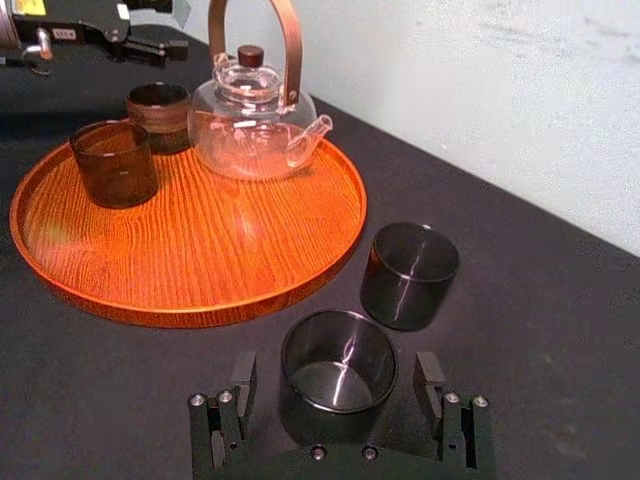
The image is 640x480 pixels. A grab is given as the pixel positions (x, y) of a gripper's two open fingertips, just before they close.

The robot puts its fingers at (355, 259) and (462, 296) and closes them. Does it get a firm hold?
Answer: Yes

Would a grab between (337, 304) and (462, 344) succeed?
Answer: No

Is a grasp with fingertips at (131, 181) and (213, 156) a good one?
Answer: No

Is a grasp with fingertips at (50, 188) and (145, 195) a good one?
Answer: No

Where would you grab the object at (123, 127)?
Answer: [[66, 172], [163, 156]]

